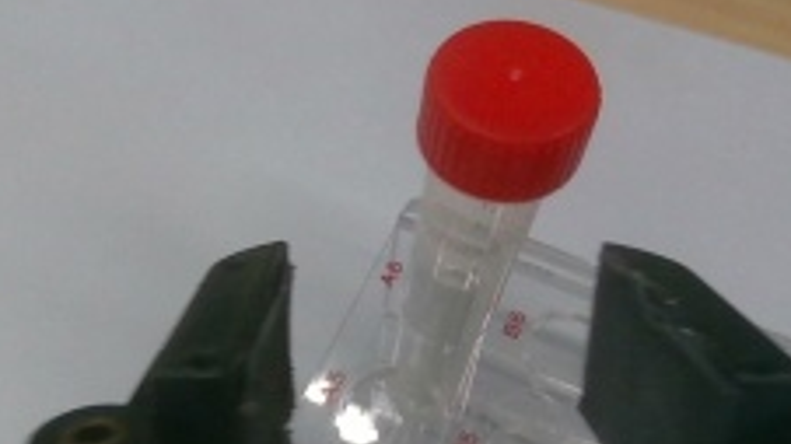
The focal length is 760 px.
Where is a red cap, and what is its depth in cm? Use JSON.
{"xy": [509, 110], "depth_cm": 8.7}
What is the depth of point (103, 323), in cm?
21.0
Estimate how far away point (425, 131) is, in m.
0.093
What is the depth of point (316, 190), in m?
0.239
